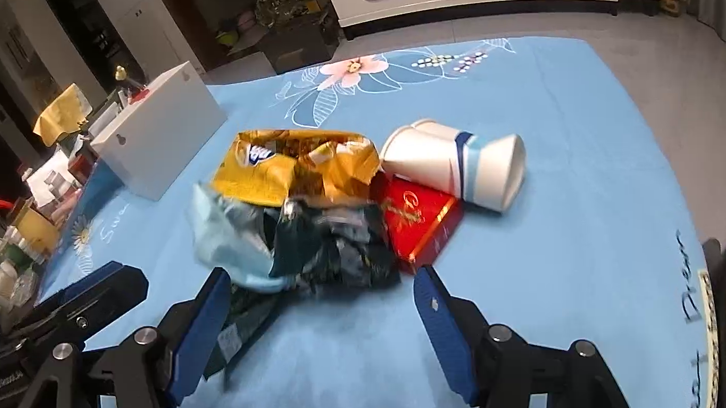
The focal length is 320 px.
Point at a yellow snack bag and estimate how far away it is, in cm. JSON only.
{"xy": [265, 167], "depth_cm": 18.6}
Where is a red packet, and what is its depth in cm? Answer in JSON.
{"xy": [423, 215], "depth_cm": 19.8}
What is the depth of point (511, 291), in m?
0.161
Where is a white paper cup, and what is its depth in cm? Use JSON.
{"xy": [423, 157], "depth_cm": 19.8}
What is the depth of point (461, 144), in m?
0.187
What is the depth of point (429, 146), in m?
0.198
